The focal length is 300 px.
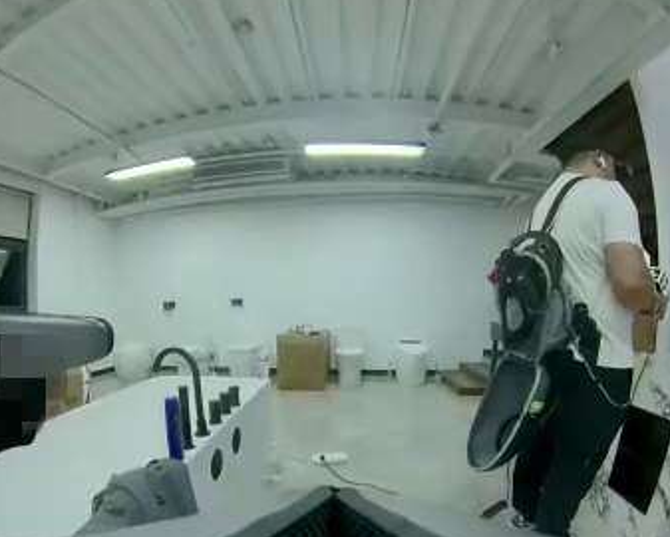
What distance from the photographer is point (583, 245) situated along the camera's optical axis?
2.482 ft

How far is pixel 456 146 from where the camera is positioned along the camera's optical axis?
3.38 m

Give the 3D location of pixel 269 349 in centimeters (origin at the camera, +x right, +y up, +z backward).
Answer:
(-93.0, -110.5, -404.2)

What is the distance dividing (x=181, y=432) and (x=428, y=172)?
4230 millimetres

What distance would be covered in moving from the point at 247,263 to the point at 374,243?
1.78 metres

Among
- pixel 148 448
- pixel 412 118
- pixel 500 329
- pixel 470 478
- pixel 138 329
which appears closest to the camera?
pixel 148 448

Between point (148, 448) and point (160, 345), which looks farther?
point (160, 345)

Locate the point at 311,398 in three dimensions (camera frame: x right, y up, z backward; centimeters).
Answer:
(-25.8, -135.5, -293.2)

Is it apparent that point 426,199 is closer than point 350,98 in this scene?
No

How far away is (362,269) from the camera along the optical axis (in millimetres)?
4075

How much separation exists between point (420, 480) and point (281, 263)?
10.852 feet

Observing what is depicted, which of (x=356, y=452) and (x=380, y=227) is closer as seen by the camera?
(x=356, y=452)

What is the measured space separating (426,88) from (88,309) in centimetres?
496.0

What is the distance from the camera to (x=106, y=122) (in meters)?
2.60

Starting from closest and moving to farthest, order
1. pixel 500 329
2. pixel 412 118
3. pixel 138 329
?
pixel 500 329 → pixel 412 118 → pixel 138 329

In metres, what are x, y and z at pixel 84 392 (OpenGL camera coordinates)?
(-2.323, -1.004, -2.118)

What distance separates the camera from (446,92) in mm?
2212

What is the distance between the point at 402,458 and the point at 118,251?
16.619ft

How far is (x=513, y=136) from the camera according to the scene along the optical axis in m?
2.96

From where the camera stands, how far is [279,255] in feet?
13.72

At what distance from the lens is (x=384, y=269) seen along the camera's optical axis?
4.05 meters

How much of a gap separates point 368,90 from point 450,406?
3.01m

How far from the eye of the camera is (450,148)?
3437mm
